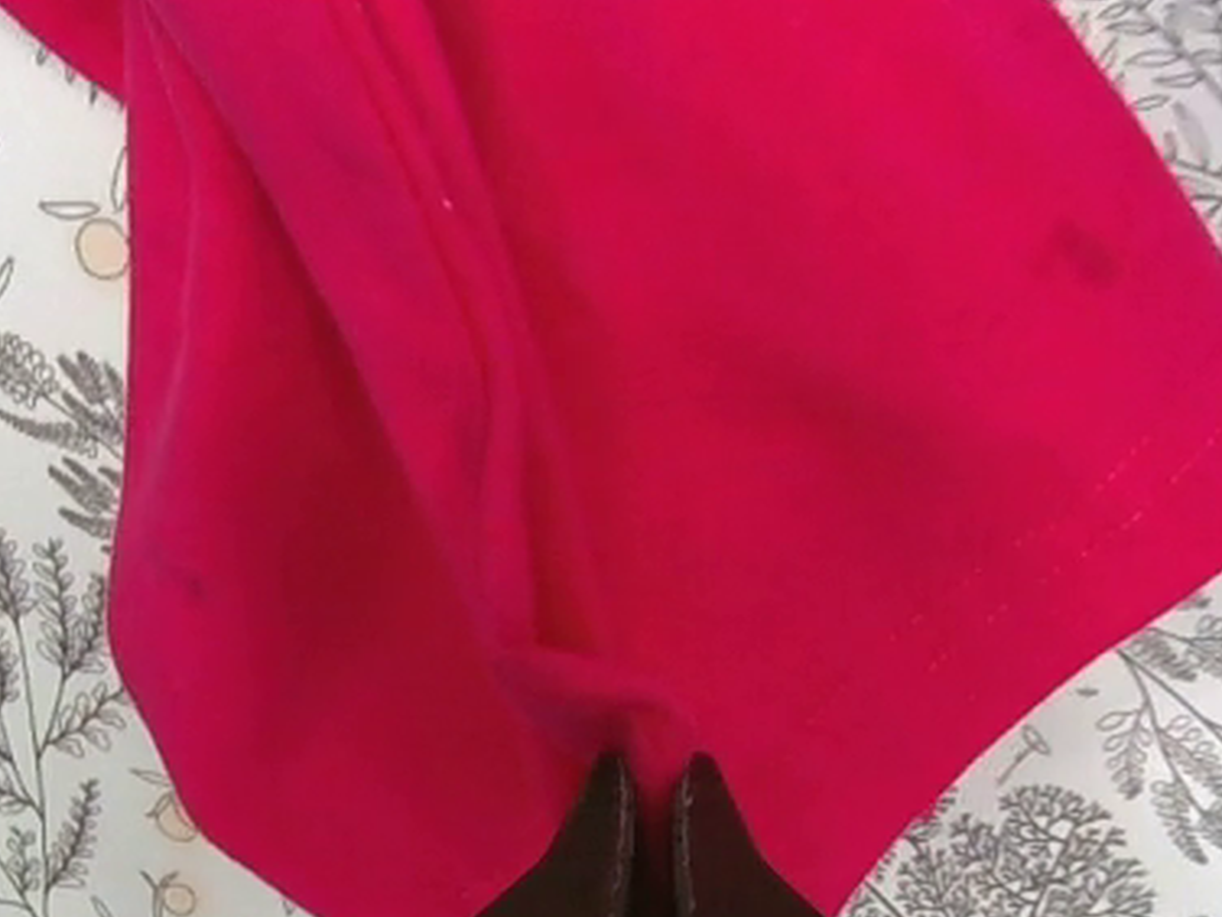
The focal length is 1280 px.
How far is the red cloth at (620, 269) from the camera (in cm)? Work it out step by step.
Physical span ≈ 15.6 cm
Edges: (129, 435), (1118, 103)
Span in the image = √((1118 - 129)² + (435 - 103)²) = 1043 px
Distance = focal length × physical span / span in the image = 1280 × 15.6 / 1043 = 19.1 cm
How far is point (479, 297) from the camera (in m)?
0.183
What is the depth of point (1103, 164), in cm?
18.3
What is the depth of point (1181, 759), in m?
0.217
